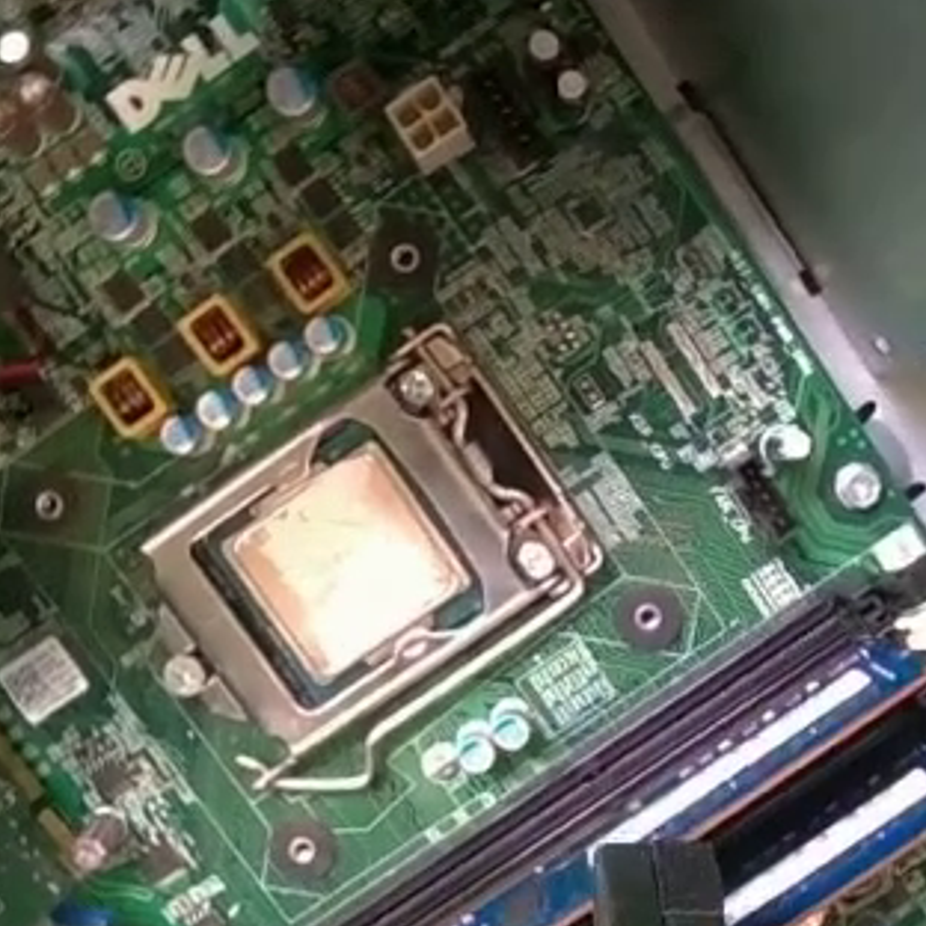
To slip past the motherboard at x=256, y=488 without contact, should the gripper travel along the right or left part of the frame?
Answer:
right
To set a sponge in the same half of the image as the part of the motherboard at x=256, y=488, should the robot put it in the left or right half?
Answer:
left
